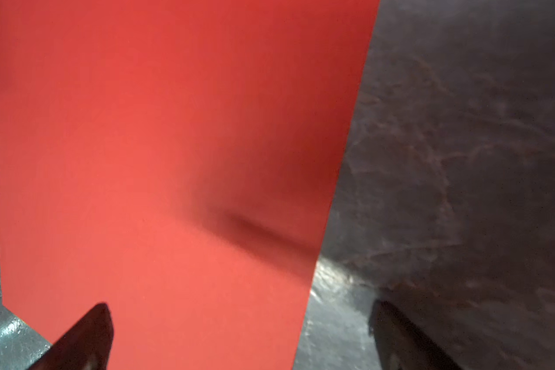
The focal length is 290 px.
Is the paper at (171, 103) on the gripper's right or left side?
left
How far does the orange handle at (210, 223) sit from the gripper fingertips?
I can't tell, because I don't see any orange handle.
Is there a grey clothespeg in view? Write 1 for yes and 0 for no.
0
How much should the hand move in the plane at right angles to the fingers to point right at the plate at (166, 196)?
I don't see the plate anywhere in the frame.
